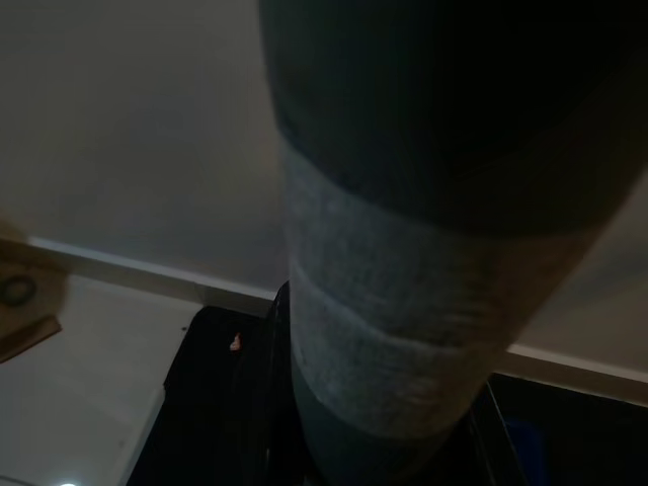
sensor-to-spot at pixel (94, 311) distance:
767 millimeters
sensor-to-spot at pixel (300, 390) distance:
63 millimeters
sensor-to-spot at pixel (395, 141) distance:
49 millimeters
sensor-to-spot at pixel (73, 244) distance:
732 millimeters
sensor-to-spot at pixel (17, 253) distance:
788 millimeters
sensor-to-spot at pixel (474, 192) distance:
48 millimeters
estimated depth of the spot at pixel (148, 344):
737 millimeters
